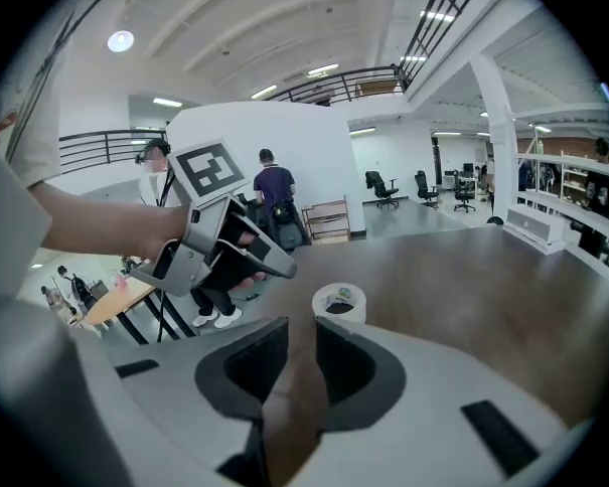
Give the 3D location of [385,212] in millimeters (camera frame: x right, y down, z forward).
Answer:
(2116, -809, 3705)

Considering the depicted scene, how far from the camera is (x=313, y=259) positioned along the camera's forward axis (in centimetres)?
61.9

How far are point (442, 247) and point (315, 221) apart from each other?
2206 millimetres

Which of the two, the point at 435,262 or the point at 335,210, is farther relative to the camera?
the point at 335,210

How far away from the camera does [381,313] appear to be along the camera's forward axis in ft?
0.972

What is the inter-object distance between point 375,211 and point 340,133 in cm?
250.7

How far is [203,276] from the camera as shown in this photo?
0.456ft

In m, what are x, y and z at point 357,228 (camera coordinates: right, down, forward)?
(0.919, -0.252, 2.540)

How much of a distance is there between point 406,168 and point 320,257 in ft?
16.811

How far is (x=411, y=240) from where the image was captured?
54.2cm

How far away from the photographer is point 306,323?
1.081ft

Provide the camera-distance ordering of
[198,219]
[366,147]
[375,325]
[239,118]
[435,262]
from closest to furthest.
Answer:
[198,219], [375,325], [435,262], [239,118], [366,147]

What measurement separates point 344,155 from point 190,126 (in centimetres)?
325.3

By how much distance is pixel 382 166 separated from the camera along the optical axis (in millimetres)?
4134

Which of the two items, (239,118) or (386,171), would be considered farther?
(386,171)

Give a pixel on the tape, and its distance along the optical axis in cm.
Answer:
(339, 302), 33.1 cm

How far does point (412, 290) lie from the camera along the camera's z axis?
0.325 metres

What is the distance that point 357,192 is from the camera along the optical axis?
232.1cm
